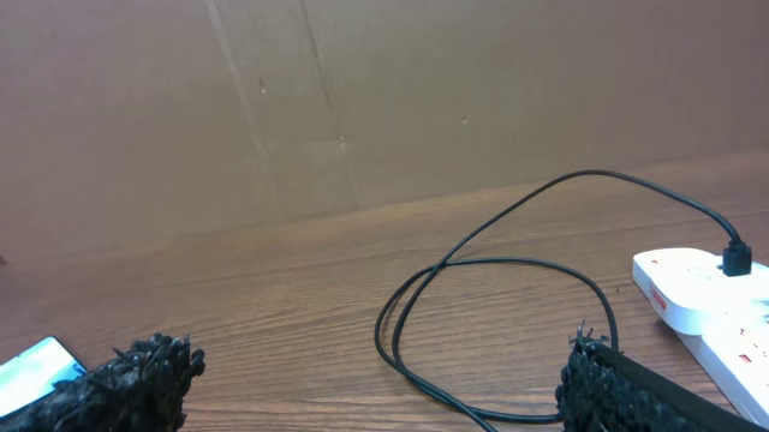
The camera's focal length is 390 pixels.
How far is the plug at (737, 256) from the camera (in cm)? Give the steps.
Physical size ≈ 2.2 cm
Endpoints: (737, 243), (737, 275)
Size in the image = 275 - 243 = 32 px
Depth = focal length × physical size / size in the image = 390 × 2.2 / 32 = 26.8 cm
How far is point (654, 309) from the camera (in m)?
0.325
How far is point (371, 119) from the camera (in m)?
0.601
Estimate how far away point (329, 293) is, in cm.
46.1
